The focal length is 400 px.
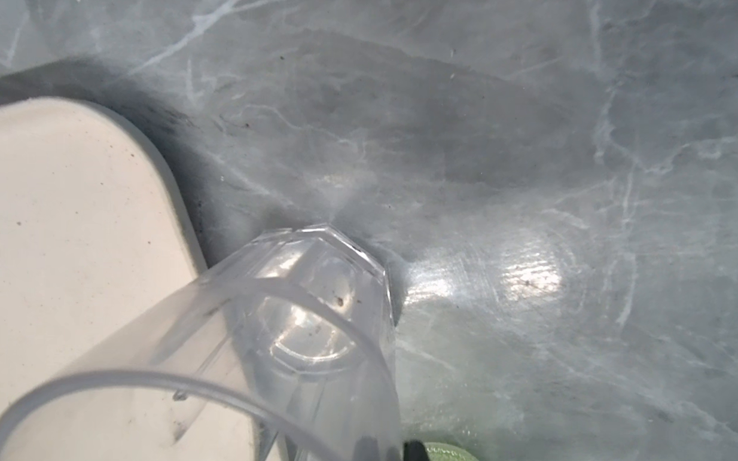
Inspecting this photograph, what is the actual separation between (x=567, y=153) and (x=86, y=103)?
6.20 inches

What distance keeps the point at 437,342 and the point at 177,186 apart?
0.114 meters

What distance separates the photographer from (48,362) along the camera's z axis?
0.638ft

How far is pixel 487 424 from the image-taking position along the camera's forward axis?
0.555 feet

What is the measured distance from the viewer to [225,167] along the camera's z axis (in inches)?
5.90

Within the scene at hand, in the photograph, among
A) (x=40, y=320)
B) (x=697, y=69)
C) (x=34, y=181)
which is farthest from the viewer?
(x=40, y=320)

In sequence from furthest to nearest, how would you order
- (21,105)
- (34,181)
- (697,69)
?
(34,181)
(21,105)
(697,69)

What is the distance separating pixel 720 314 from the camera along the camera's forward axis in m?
0.136

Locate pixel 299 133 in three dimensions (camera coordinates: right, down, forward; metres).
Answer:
(-0.023, -0.031, 0.141)

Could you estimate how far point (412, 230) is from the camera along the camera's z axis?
146mm

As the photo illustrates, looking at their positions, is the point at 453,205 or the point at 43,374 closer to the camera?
the point at 453,205

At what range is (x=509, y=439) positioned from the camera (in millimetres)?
170

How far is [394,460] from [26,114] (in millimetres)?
156

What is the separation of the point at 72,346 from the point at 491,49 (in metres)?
0.207

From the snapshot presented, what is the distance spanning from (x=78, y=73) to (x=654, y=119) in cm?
19.3

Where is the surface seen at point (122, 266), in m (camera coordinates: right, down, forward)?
(-0.098, 0.014, 0.168)

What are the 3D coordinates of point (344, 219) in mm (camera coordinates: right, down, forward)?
(-9, -4, 149)

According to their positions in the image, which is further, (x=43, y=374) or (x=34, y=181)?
(x=43, y=374)

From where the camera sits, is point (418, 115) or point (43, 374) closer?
point (418, 115)

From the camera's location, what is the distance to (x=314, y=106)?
0.450 ft

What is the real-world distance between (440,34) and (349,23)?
2.8 centimetres

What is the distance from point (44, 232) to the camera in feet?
0.556

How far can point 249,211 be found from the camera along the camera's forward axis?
15.4 centimetres
